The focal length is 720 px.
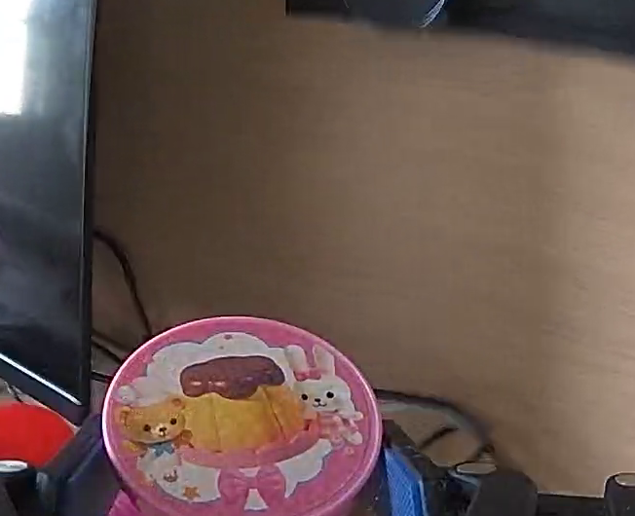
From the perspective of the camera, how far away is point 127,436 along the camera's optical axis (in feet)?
0.371

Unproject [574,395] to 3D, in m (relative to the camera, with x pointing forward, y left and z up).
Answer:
(0.366, -0.138, -0.073)

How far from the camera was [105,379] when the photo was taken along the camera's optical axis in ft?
1.654

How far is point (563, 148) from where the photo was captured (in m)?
0.333

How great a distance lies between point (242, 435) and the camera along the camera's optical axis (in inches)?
4.62

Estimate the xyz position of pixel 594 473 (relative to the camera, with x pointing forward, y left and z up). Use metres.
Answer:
(0.370, -0.156, -0.118)

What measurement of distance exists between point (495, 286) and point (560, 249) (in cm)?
4.3

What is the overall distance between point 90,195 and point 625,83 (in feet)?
0.847

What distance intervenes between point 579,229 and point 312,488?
0.267 meters

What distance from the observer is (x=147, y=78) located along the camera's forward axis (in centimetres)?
46.3

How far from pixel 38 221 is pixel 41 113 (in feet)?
0.188

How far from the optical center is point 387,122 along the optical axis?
381mm

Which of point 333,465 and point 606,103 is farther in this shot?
point 606,103

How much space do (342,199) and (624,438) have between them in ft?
0.677

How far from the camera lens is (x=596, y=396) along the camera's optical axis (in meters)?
0.359

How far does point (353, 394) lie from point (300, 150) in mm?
304

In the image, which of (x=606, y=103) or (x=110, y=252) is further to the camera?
(x=110, y=252)

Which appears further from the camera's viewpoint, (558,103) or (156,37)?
(156,37)

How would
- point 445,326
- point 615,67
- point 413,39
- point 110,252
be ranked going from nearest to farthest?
1. point 615,67
2. point 413,39
3. point 445,326
4. point 110,252

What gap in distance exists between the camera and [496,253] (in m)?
0.370

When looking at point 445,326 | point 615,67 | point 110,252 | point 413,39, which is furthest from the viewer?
point 110,252

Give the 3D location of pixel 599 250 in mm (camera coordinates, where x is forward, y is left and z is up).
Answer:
(337, -139, 4)

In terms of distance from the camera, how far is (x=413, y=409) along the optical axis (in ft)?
1.281
